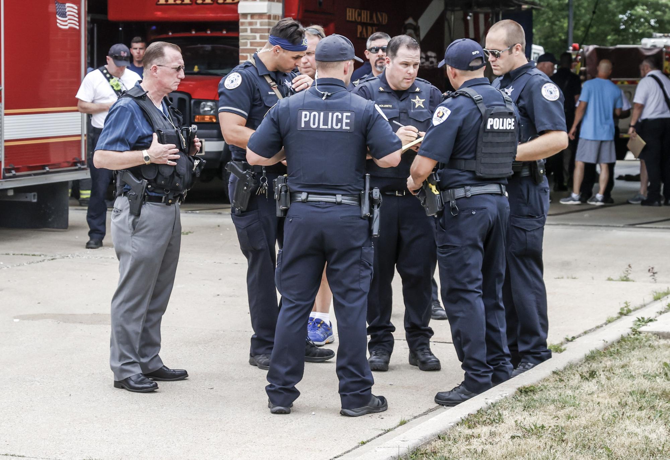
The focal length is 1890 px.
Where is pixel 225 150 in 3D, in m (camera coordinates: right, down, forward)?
(-1.46, -1.07, 25.33)

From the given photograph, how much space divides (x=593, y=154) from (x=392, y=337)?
15710 millimetres

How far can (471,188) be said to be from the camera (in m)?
9.72

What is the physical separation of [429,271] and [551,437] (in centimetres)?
282

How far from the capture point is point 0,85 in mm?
18531

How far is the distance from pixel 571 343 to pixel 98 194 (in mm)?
8477

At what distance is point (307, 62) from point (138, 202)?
3.14 meters

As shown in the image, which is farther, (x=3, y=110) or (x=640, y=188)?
(x=640, y=188)

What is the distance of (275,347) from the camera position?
9.43 metres

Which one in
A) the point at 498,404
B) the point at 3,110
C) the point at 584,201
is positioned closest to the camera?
the point at 498,404

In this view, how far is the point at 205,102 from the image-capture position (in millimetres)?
25344

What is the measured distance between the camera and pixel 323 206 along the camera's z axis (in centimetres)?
921

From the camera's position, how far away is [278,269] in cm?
956

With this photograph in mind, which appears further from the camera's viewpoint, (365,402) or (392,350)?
(392,350)

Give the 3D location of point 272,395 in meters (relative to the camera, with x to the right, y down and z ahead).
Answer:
(-0.31, 0.83, 9.42)

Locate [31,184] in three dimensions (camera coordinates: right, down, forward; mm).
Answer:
(-3162, -473, 19687)

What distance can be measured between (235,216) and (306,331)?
1850 mm

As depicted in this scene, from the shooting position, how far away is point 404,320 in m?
11.8

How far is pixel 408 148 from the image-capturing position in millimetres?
10602

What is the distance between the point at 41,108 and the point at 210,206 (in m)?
6.75

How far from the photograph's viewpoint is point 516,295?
10.9m

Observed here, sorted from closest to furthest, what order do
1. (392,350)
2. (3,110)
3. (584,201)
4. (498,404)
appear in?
(498,404), (392,350), (3,110), (584,201)
